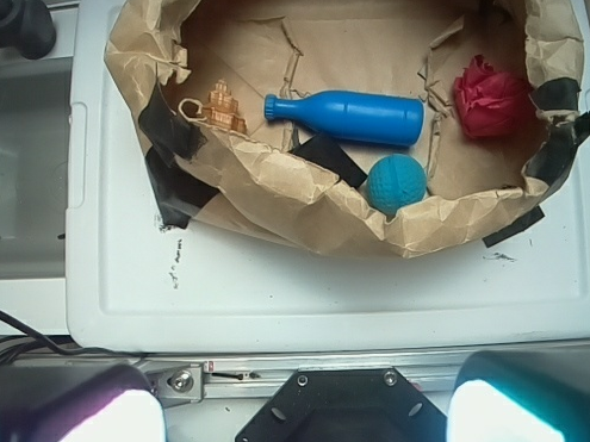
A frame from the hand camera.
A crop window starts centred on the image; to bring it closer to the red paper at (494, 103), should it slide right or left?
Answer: Right.
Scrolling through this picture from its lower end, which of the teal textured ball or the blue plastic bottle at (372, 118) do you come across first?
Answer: The teal textured ball.
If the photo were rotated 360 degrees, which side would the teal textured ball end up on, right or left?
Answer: Right.
